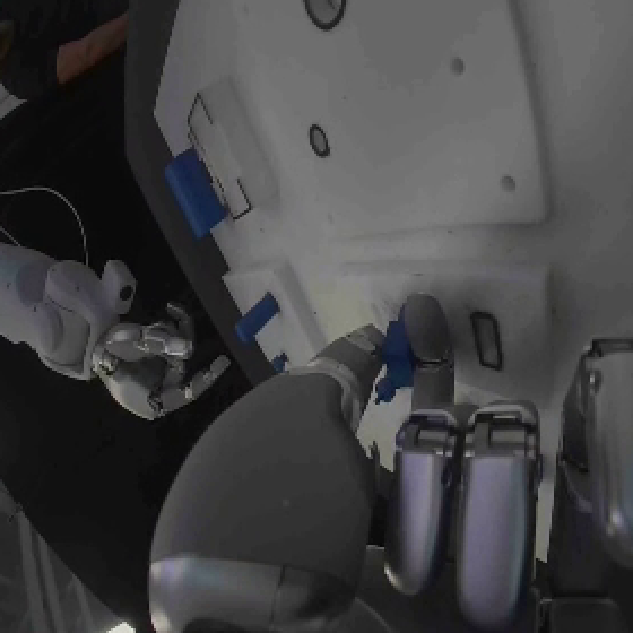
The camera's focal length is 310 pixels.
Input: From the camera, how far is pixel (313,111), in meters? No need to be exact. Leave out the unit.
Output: 0.12
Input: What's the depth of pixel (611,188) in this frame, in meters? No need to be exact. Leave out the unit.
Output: 0.06
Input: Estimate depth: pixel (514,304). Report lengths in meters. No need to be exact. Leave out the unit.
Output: 0.09
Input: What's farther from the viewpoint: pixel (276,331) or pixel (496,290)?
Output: pixel (276,331)
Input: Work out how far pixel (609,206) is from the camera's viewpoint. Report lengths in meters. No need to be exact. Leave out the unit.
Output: 0.06
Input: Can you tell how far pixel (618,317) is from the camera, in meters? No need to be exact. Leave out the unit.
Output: 0.07
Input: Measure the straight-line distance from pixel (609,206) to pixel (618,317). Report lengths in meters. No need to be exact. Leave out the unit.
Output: 0.03
